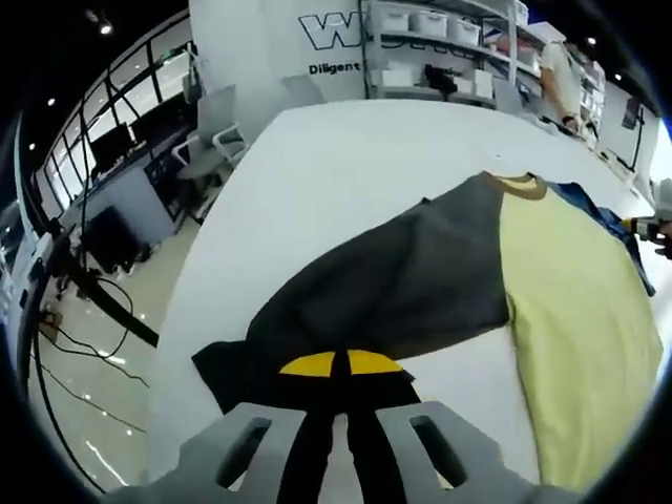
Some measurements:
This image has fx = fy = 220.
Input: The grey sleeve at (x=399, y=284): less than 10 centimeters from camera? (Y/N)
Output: N.
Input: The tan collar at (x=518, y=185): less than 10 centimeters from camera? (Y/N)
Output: N.
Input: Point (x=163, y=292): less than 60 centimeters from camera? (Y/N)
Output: N.
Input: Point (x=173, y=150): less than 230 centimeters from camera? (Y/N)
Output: Y.
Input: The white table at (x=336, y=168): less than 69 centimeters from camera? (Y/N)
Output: Y.
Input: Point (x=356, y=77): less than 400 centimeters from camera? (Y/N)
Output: Y.
